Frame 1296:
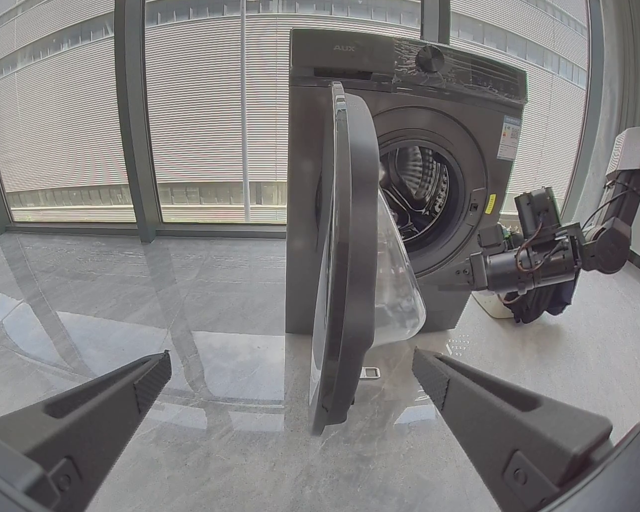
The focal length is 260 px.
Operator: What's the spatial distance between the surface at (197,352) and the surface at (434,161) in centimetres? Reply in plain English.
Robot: The distance separating the surface at (197,352) and the surface at (434,161) is roughly 87.5 centimetres.
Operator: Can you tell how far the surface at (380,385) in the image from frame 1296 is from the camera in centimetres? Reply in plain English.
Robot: Relative to the camera, the surface at (380,385) in the image from frame 1296 sits at a depth of 70.4 centimetres.
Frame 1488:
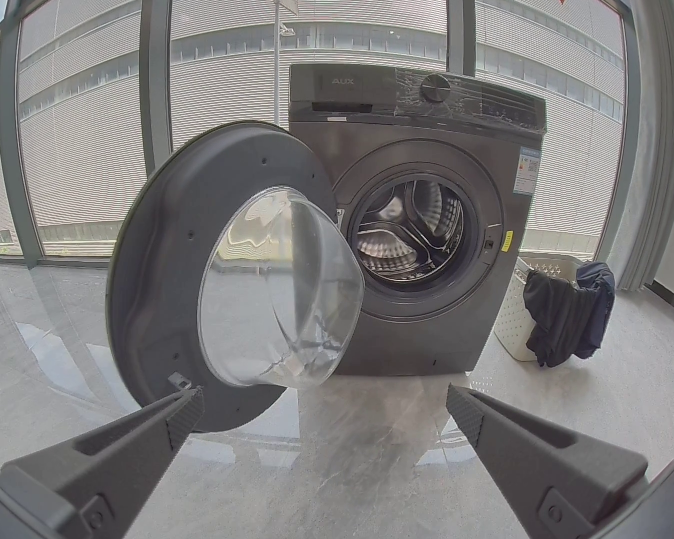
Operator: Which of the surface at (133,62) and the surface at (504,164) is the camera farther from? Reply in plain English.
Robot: Between the surface at (133,62) and the surface at (504,164), the more distant from the lens is the surface at (133,62).
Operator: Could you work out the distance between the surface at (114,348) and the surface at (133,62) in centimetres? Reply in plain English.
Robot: The direct distance between the surface at (114,348) and the surface at (133,62) works out to 162.3 centimetres.
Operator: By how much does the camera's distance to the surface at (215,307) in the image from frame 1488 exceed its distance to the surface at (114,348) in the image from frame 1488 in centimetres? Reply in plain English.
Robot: Taking the surface at (114,348) in the image from frame 1488 as the reference, the surface at (215,307) in the image from frame 1488 is farther away by 8.4 centimetres.
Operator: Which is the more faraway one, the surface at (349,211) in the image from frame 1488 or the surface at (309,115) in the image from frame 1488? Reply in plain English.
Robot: Between the surface at (349,211) in the image from frame 1488 and the surface at (309,115) in the image from frame 1488, the greater distance from the camera belongs to the surface at (349,211) in the image from frame 1488.
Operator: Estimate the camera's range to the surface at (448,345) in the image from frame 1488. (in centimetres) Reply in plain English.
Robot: The distance from the camera to the surface at (448,345) in the image from frame 1488 comes out to 74.3 centimetres.
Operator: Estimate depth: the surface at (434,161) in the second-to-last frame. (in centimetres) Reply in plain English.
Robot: Along the camera's viewing axis, the surface at (434,161) in the second-to-last frame is 63.4 centimetres out.
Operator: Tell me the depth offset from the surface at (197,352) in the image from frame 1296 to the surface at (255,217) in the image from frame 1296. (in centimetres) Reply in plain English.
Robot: From the camera, the surface at (255,217) in the image from frame 1296 is more distant than the surface at (197,352) in the image from frame 1296 by 67.2 centimetres.
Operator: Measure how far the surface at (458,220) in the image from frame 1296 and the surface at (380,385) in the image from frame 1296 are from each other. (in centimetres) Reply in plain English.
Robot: The Euclidean distance from the surface at (458,220) in the image from frame 1296 to the surface at (380,385) in the image from frame 1296 measures 50.0 centimetres.
